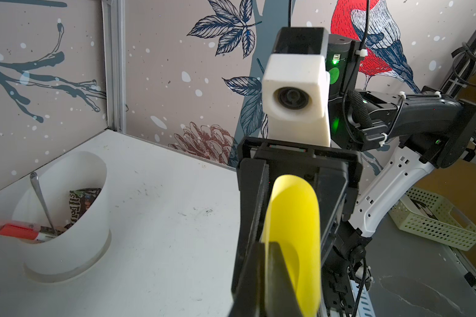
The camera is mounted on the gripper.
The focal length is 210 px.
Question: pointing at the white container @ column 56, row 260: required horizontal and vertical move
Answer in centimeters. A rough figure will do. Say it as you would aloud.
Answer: Left thirty-three centimetres, down twenty-two centimetres

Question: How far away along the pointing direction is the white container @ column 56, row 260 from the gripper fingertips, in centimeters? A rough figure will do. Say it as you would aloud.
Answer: Fourteen centimetres

